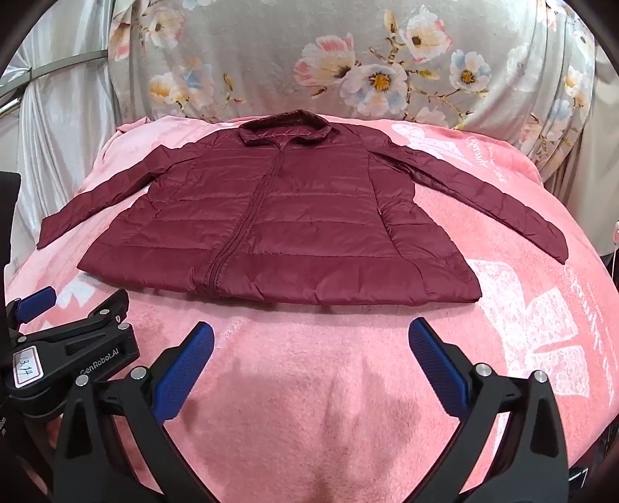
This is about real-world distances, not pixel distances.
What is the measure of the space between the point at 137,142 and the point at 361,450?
834 mm

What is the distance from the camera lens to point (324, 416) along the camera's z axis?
150 mm

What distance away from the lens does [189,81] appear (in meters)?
0.566

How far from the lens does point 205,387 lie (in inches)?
6.35

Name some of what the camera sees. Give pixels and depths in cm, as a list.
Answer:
- maroon quilted jacket (279, 228): 27.5 cm
- pink blanket (310, 368): 18.0 cm
- grey floral cloth (348, 70): 53.9 cm

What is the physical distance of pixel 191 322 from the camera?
0.207m

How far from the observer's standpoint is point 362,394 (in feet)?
0.531

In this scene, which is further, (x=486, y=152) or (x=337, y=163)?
(x=486, y=152)

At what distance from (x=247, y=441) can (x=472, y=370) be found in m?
0.161

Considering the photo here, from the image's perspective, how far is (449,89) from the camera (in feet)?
1.737

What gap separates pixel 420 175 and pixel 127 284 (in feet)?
1.693

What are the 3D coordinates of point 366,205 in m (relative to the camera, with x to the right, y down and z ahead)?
(0.081, -0.065, 0.327)

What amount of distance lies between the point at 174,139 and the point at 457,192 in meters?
0.731

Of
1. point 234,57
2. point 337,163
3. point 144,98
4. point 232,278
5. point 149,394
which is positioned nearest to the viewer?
point 149,394

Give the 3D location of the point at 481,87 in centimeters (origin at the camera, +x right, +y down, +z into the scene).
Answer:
(55.8, -53.2, 47.8)

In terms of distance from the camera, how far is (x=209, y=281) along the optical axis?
0.671ft

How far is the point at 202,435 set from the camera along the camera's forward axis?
0.129 m

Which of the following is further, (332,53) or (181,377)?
(332,53)
